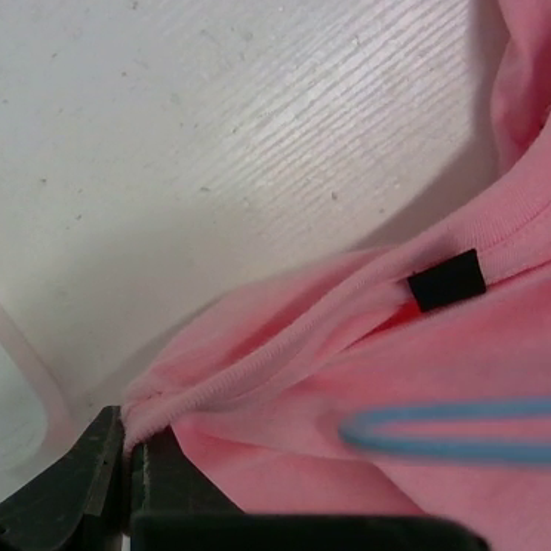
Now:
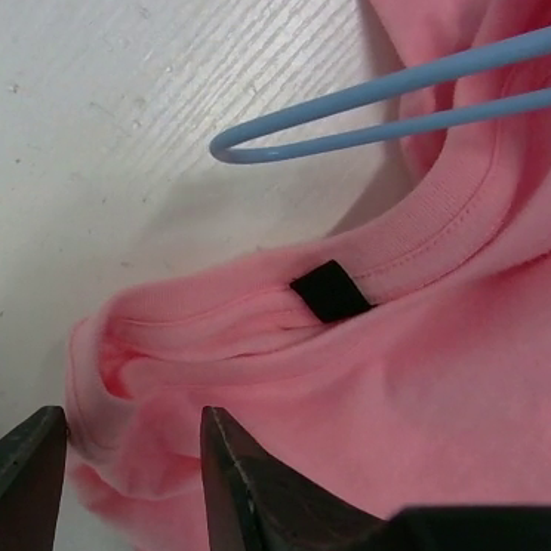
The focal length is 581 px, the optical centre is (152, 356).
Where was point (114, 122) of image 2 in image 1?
[220, 51]
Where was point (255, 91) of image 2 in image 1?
[358, 42]
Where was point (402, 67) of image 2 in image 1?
[505, 41]
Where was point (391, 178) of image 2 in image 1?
[474, 148]
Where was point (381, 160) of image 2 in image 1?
[467, 129]
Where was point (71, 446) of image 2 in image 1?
moved
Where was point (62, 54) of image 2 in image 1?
out of view
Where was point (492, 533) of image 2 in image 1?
on the gripper
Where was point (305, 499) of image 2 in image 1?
on the gripper
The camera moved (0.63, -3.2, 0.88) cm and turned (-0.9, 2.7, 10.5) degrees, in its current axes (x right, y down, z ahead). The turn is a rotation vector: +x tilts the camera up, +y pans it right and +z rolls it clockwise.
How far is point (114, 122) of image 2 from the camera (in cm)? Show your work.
In image 1: (220, 51)
Lens distortion: small
With the camera's turn undone = (220, 51) rotated by (0.9, -2.7, -10.5) degrees = (135, 35)
Parallax in y = 35 − 122 = -87 px
Pixels from centre = 35 − 356 = -321 px
Depth = (focal length × move down − pixels from centre × move ahead) ÷ parallax = (581 × (-3.2) − (-321) × 0.88) ÷ (-87) = (-1859.2 − (-282.48)) ÷ (-87) = -1576.72 ÷ (-87) = 18.1 cm
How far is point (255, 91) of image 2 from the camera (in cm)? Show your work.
In image 1: (358, 42)
Lens distortion: small
With the camera's turn undone = (358, 42) rotated by (0.9, -2.7, -10.5) degrees = (269, 5)
Parallax in y = 5 − 91 = -86 px
Pixels from centre = 5 − 356 = -351 px
Depth = (focal length × move down − pixels from centre × move ahead) ÷ parallax = (581 × (-3.2) − (-351) × 0.88) ÷ (-86) = (-1859.2 − (-308.88)) ÷ (-86) = -1550.32 ÷ (-86) = 18.0 cm
